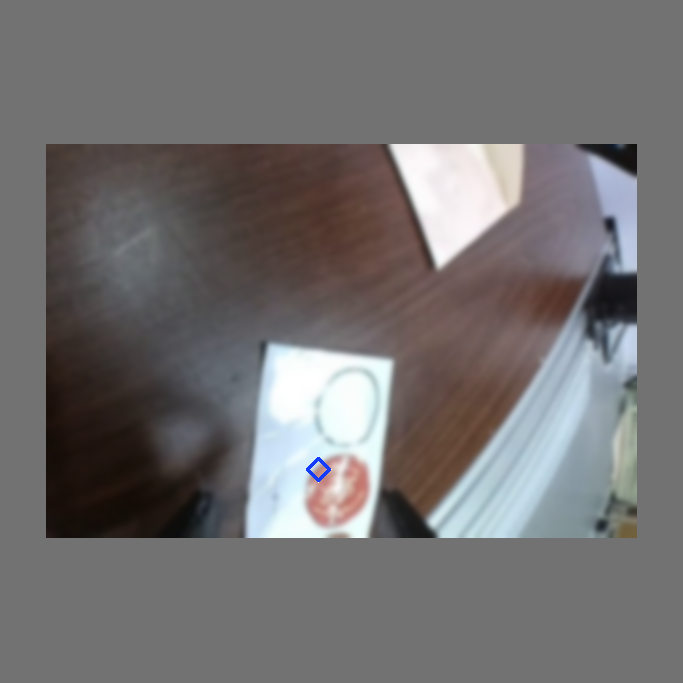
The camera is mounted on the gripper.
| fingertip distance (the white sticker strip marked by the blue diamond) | 2 inches |
